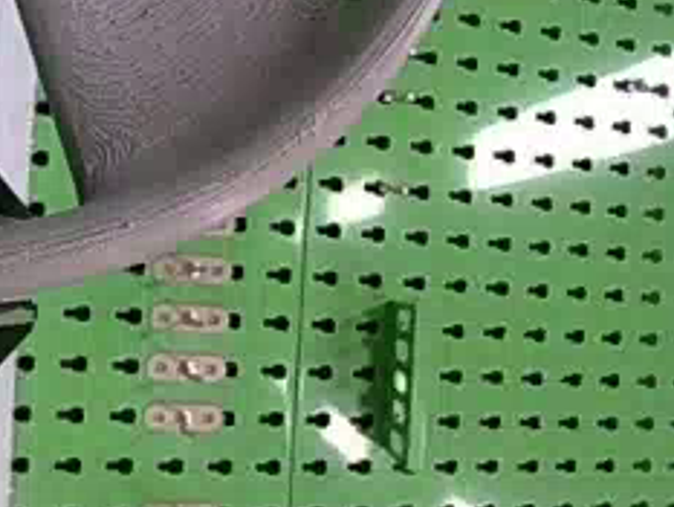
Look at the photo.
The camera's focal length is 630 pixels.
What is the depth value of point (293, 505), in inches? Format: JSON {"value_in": 25.3}
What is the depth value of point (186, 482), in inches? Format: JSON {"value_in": 24.1}
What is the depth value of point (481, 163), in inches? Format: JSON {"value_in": 28.1}
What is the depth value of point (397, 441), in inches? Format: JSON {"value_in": 25.2}
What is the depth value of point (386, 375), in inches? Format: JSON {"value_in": 25.8}
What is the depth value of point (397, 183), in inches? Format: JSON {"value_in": 26.9}
